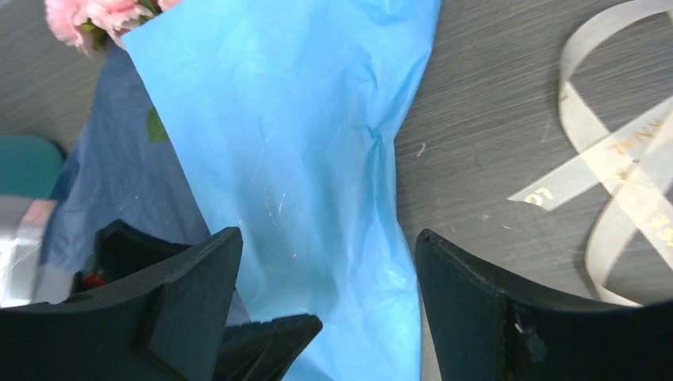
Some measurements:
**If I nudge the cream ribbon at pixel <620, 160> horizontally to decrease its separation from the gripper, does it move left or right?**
left

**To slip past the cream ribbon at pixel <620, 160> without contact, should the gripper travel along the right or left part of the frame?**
left

